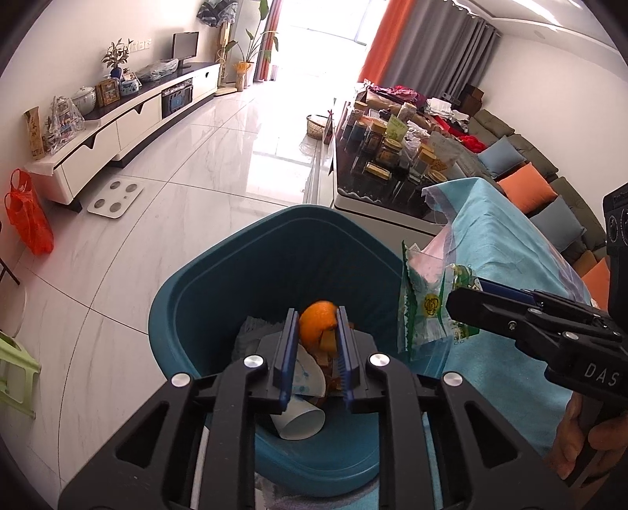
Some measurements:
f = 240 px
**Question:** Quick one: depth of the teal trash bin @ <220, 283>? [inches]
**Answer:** 6.7 in.

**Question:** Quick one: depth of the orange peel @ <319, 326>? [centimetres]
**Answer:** 11.5 cm.

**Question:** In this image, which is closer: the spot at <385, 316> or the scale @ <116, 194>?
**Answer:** The spot at <385, 316>.

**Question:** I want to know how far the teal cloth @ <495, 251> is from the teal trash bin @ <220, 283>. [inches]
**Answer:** 9.2 in.

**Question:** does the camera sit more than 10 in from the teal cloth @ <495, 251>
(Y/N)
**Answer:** N.

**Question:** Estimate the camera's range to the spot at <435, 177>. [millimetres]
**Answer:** 782 mm.

